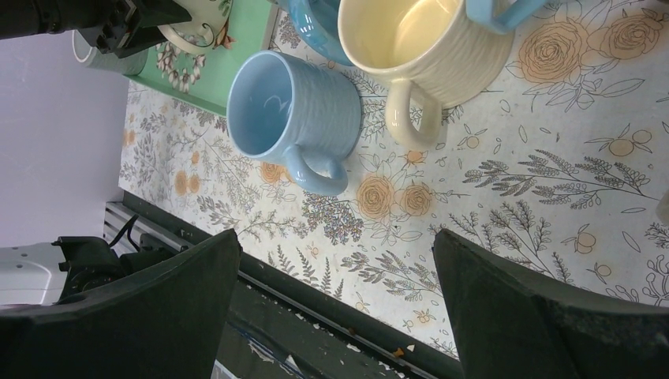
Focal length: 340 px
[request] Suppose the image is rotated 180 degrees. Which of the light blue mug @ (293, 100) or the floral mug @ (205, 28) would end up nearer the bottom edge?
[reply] the floral mug
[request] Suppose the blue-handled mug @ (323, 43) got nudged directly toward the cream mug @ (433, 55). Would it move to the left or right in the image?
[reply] right
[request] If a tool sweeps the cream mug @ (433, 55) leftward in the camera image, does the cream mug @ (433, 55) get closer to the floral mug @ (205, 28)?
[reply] yes
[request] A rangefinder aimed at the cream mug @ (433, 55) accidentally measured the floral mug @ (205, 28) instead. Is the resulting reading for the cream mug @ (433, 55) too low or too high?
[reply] too high
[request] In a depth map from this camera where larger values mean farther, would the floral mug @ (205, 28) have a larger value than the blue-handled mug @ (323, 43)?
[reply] yes
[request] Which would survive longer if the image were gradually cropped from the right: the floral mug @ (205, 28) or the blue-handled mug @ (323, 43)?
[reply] the floral mug
